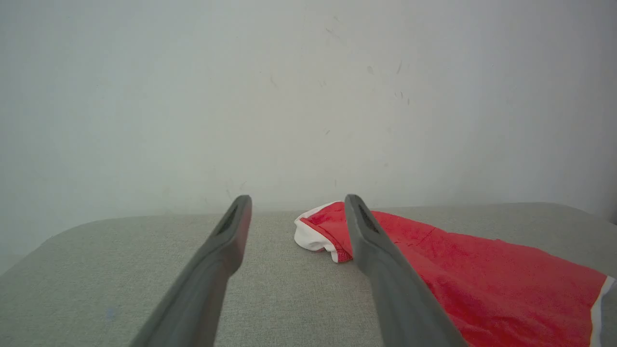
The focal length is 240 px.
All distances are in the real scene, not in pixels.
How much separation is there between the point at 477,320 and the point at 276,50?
510 mm

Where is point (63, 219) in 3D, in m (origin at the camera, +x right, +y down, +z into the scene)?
(-0.624, 0.091, 0.570)

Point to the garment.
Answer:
(482, 284)

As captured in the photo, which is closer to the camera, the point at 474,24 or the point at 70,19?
the point at 70,19

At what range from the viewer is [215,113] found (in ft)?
1.635

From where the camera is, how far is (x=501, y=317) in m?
0.204

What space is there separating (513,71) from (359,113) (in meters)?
0.366

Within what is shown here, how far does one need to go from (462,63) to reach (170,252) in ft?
2.172

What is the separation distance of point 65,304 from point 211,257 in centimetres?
32.4

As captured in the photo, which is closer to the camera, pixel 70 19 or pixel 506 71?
pixel 70 19

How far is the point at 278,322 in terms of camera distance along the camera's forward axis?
235 millimetres

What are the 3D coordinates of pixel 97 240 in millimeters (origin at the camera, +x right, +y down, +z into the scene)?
(-341, 92, 366)

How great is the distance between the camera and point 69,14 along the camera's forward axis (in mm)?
395

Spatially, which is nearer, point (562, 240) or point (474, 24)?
point (562, 240)

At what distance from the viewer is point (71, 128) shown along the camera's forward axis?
0.480 m

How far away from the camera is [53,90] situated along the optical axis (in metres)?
0.445

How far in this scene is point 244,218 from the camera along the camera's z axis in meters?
0.093

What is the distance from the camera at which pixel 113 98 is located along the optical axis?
1.524 feet
